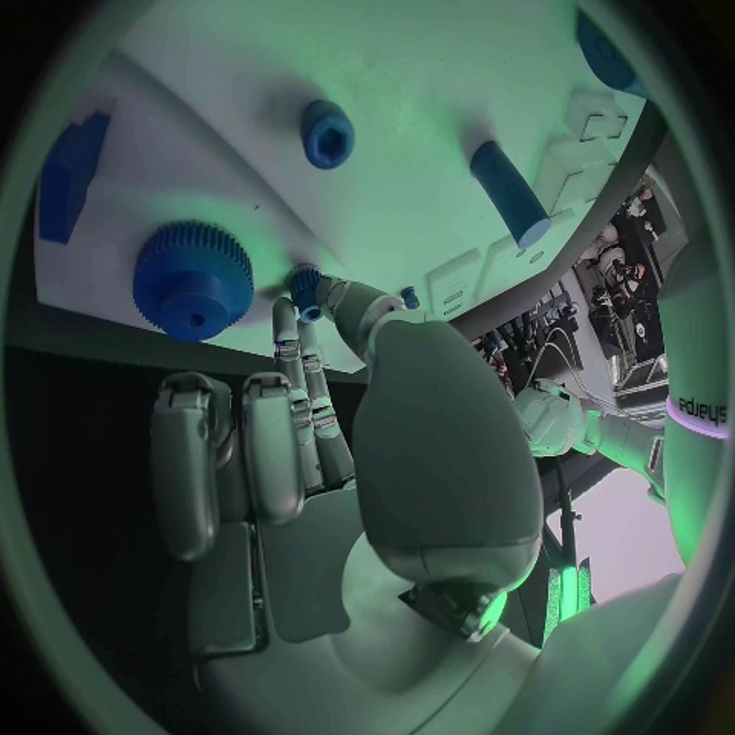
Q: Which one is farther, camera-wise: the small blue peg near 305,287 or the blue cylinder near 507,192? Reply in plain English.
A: Comparing the small blue peg near 305,287 with the blue cylinder near 507,192, the object at greater depth is the small blue peg.
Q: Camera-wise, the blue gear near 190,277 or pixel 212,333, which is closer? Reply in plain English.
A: Comparing how far the blue gear near 190,277 and pixel 212,333 are from the camera, the nearer is the blue gear near 190,277.
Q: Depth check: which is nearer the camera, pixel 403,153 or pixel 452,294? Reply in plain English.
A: Of pixel 403,153 and pixel 452,294, nearest the camera position is pixel 403,153.
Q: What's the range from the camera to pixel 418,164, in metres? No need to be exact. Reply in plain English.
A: Looking through the camera, pixel 418,164 is about 0.07 m away.
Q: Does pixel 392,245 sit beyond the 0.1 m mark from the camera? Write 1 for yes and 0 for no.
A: 1
